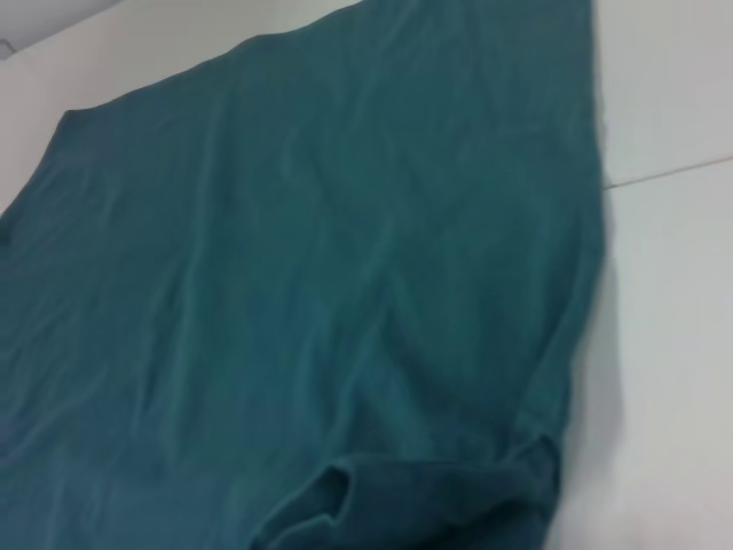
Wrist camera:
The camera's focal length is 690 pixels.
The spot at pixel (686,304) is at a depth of 27.0 cm.
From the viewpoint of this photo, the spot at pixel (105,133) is 64.7 cm away.
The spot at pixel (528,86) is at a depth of 40.7 cm.
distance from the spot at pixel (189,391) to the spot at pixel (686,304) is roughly 24.2 cm
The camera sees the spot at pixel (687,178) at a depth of 31.0 cm.
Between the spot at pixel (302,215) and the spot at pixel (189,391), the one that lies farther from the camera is the spot at pixel (302,215).
